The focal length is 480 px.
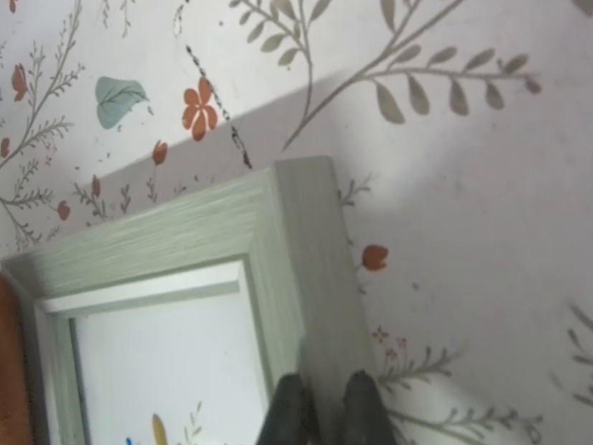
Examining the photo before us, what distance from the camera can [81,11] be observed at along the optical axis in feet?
0.601

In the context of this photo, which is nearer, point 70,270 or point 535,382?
point 535,382

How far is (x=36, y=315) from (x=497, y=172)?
0.541ft

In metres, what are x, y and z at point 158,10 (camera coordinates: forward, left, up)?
(0.152, 0.045, 0.065)

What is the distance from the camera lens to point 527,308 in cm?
9.3

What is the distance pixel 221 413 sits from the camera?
143 millimetres

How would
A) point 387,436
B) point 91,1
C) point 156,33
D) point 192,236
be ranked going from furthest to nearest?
point 91,1 > point 156,33 > point 192,236 > point 387,436

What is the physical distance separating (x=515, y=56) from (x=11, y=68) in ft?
0.751

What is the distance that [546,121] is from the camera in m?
0.084

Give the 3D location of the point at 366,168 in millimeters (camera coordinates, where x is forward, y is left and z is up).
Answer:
(111, -16, 12)

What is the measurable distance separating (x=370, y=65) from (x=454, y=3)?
0.074 ft

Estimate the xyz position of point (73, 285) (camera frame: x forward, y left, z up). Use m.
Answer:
(0.169, 0.073, -0.017)

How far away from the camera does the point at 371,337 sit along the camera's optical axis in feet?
0.383

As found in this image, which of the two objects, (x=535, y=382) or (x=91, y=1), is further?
(x=91, y=1)

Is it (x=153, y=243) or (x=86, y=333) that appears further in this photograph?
(x=86, y=333)

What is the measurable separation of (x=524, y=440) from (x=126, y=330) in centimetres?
11.9

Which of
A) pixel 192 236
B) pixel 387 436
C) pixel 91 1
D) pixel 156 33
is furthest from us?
pixel 91 1

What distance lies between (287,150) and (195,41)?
4.8 centimetres

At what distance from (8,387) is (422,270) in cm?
14.0

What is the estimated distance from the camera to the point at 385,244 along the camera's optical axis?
111 millimetres

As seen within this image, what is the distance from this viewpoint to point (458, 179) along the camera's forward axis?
3.82 inches

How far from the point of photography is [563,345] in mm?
90

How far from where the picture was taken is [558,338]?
0.296ft
